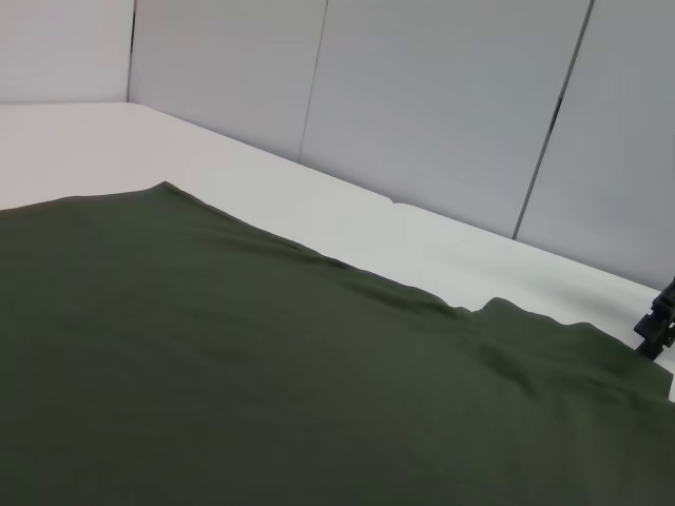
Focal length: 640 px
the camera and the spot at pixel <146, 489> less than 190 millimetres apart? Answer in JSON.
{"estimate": false}
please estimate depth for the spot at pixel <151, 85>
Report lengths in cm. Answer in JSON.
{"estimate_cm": 113.1}
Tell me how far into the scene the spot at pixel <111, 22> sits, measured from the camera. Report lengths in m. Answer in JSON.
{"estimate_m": 1.064}
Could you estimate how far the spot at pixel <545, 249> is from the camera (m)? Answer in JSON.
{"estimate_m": 0.857}
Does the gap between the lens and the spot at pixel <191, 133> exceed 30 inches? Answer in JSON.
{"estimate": true}
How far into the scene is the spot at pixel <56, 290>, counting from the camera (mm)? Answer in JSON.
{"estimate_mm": 506}
